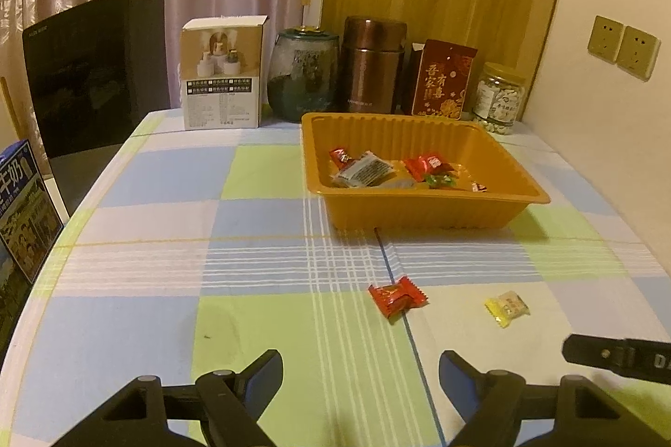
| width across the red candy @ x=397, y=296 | 1.1 inches |
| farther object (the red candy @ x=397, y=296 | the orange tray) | the orange tray |
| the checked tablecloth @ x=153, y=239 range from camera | 12.5 inches |
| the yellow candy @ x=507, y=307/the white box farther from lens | the white box |
